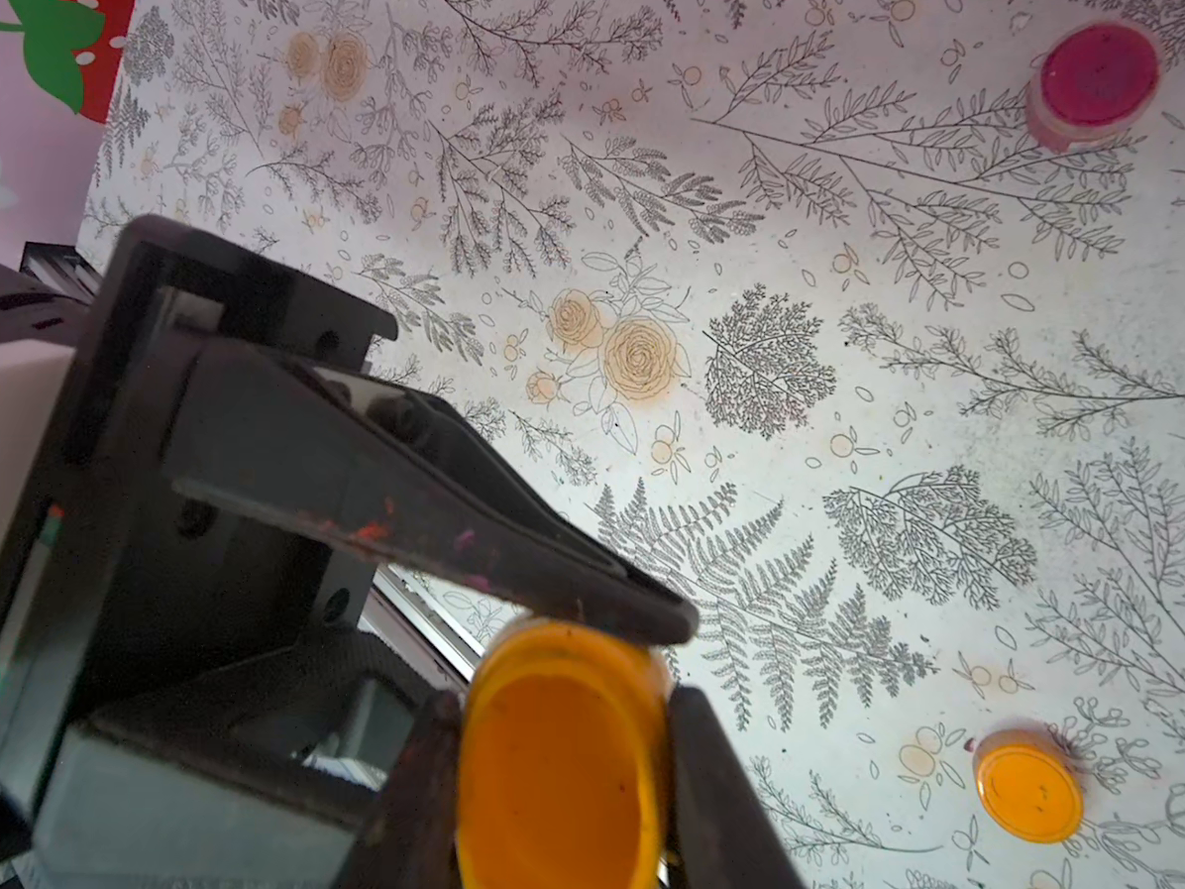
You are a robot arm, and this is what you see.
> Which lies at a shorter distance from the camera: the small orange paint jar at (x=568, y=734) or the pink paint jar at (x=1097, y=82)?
the small orange paint jar
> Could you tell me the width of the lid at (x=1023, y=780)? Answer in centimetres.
about 3.2 cm
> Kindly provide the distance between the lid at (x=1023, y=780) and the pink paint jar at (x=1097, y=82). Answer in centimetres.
about 23.2 cm
